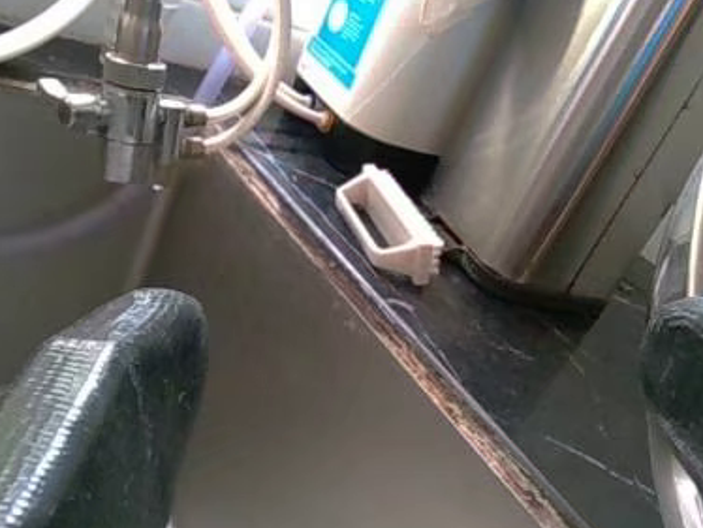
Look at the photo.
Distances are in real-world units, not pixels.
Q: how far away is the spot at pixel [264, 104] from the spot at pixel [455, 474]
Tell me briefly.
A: Approximately 19.8 cm.
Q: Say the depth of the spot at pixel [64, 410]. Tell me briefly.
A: Its depth is about 6.5 cm.
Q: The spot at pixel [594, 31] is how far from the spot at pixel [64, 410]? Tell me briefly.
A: I'd say 36.4 cm.
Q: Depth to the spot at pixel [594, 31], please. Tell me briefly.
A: The depth is 37.3 cm.
